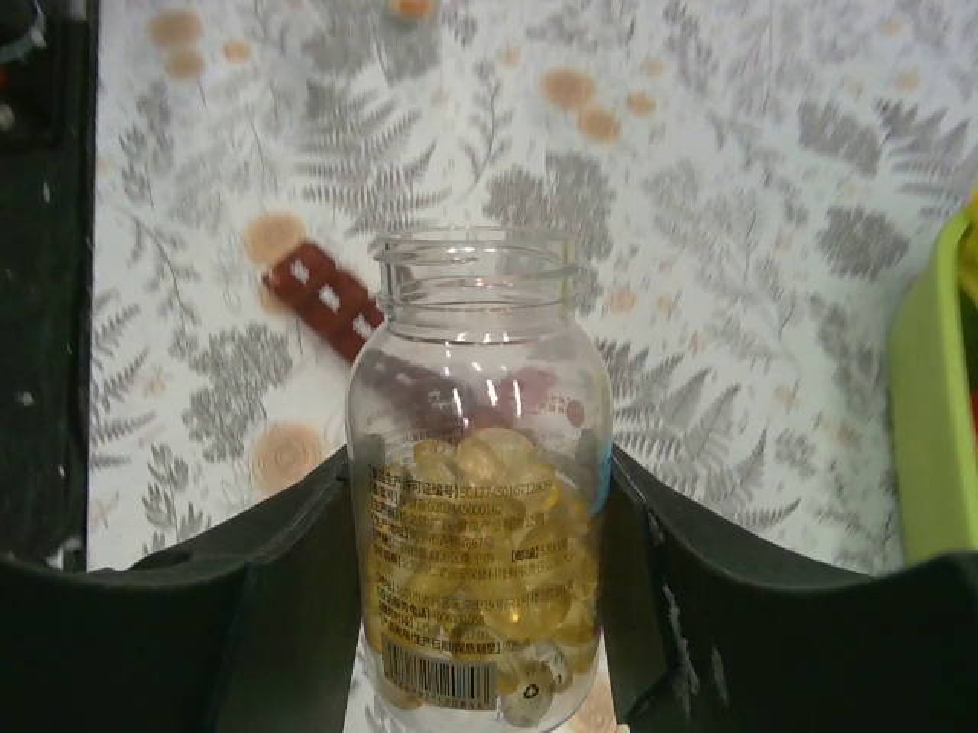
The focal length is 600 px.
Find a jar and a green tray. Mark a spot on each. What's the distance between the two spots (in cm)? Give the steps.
Jar: pixel (480, 396), depth ≈ 9.9 cm
Green tray: pixel (935, 443), depth ≈ 28.4 cm
Difference across the image ≈ 21.7 cm
Depth difference = 28.4 - 9.9 = 18.5 cm
Straight-line distance = √(difference across the image² + depth difference²) = √(21.7² + 18.5²) = 28.5 cm
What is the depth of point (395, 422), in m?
0.102
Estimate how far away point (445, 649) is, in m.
0.103
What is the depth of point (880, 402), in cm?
35.4
